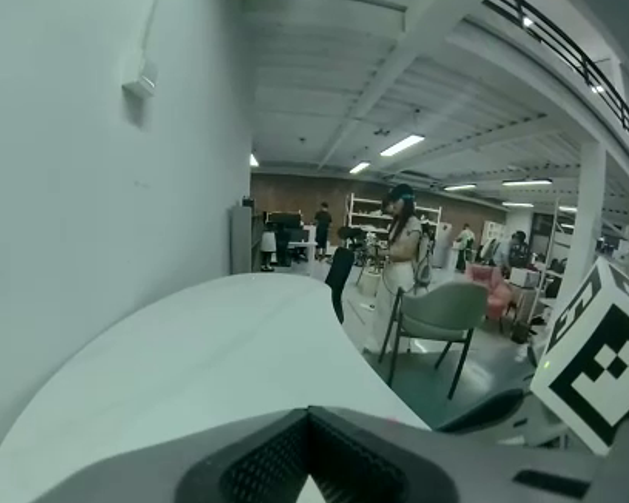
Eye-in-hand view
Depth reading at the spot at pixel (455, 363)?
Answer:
~160 centimetres
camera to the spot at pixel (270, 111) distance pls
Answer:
~321 centimetres
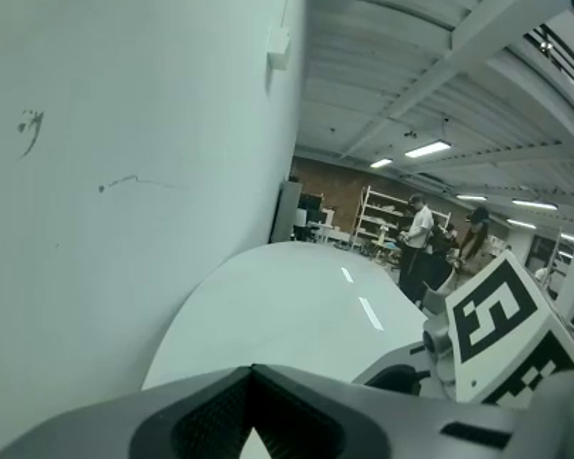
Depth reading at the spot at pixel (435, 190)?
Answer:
~460 centimetres
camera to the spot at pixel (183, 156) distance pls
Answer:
~24 centimetres
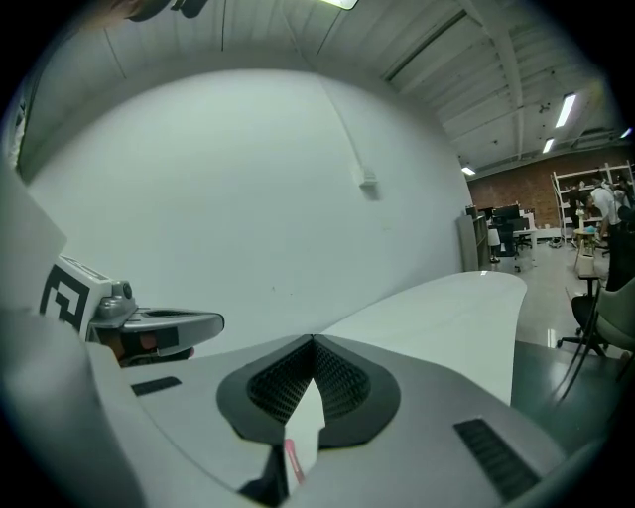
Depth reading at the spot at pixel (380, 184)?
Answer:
~68 centimetres
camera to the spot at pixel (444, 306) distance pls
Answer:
~43 centimetres
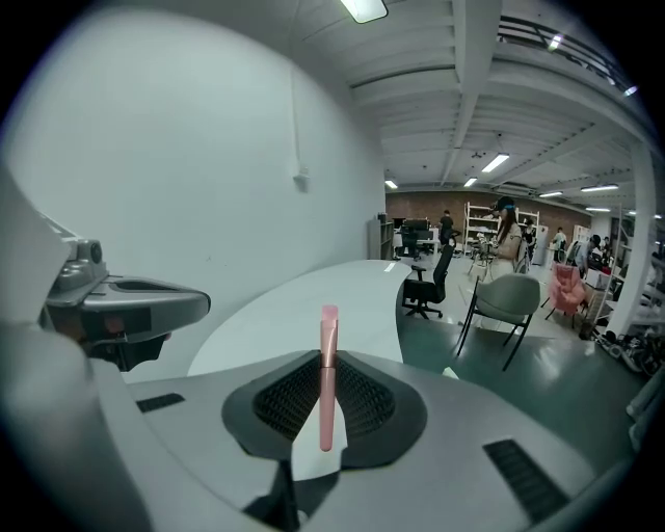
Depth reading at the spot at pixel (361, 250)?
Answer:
~162 centimetres
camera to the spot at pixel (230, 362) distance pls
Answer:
~32 centimetres
